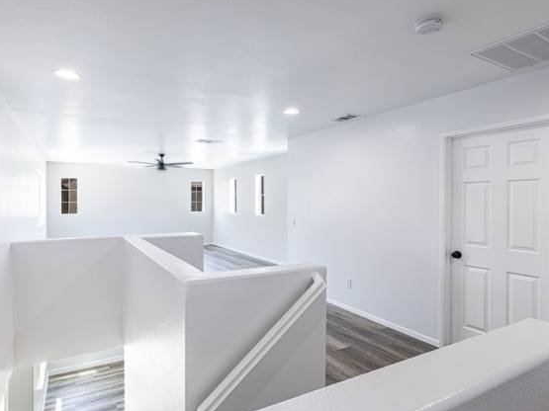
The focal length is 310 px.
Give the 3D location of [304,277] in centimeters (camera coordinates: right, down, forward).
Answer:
(17, 45, 195)

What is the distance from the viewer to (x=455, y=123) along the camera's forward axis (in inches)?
119

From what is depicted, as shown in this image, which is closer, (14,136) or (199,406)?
(199,406)

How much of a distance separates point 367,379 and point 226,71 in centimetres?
215

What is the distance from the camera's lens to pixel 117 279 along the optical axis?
3.42 m

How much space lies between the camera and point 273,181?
7009 mm

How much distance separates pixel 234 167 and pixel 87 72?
6515 mm

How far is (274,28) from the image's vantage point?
1.72 metres

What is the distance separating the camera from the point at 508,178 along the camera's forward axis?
2.75m

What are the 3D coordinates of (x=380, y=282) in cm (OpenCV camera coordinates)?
(121, 90, 371)

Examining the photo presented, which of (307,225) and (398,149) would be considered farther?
(307,225)

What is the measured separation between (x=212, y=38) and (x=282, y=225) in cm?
522

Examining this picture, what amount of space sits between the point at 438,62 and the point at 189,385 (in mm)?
2656

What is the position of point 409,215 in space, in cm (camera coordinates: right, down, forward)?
(141, 11, 341)

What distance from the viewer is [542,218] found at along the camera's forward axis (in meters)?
2.57

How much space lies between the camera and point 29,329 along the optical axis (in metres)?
2.97

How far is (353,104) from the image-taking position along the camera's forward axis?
3.24 meters

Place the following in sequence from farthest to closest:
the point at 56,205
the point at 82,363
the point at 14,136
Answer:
the point at 56,205 → the point at 82,363 → the point at 14,136

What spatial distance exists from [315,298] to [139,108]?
264 centimetres

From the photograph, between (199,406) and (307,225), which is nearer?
(199,406)

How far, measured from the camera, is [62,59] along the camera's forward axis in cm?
198

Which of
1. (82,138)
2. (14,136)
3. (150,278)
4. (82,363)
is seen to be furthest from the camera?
(82,363)

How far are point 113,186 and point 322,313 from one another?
27.3 feet
